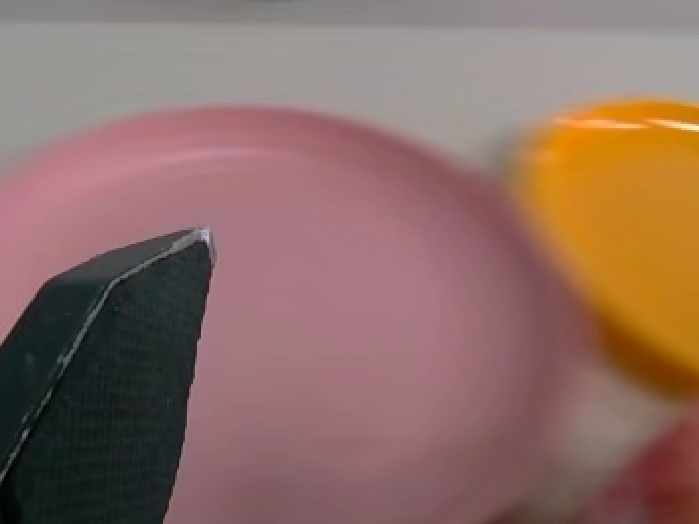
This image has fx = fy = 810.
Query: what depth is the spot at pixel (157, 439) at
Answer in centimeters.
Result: 8.6cm.
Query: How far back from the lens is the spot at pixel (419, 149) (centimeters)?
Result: 31.5cm.
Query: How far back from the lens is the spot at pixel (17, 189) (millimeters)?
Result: 269mm.
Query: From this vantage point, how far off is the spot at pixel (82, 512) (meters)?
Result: 0.071m.
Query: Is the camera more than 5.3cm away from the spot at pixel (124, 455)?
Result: Yes.
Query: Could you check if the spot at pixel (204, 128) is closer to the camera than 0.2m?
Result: No.
